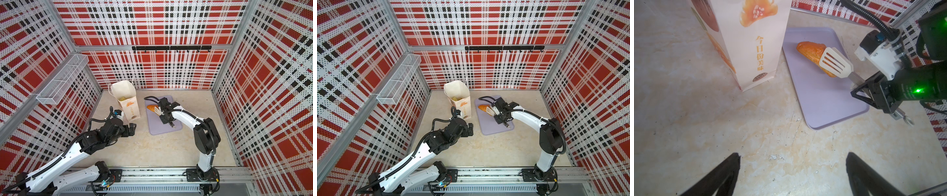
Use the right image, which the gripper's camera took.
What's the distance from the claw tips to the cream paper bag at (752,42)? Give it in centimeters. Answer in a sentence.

From the fingertips, the distance to the cream paper bag at (752,42) comes to 18.6cm.

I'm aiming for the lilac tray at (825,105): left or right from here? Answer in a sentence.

To center on the lilac tray at (825,105), the arm must translate right.

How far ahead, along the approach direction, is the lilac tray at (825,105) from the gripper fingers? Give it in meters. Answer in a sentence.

The forward offset of the lilac tray at (825,105) from the gripper's fingertips along the gripper's pointing direction is 0.262m.

